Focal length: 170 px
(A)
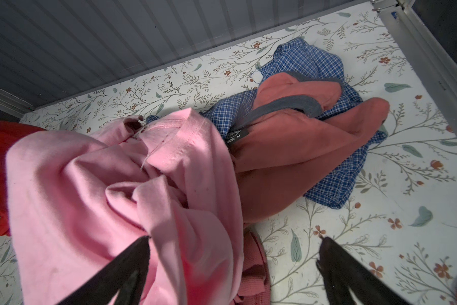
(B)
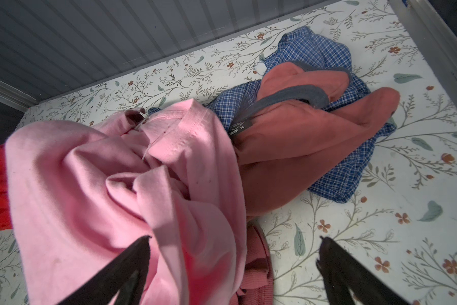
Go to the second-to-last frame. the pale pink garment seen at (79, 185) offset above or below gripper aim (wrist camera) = 0.7cm up
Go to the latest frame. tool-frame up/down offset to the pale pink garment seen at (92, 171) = 1.7cm up
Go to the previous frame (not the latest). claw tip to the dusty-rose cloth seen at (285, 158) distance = 12.3cm
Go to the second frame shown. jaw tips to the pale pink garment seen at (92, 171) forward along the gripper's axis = 4.5cm
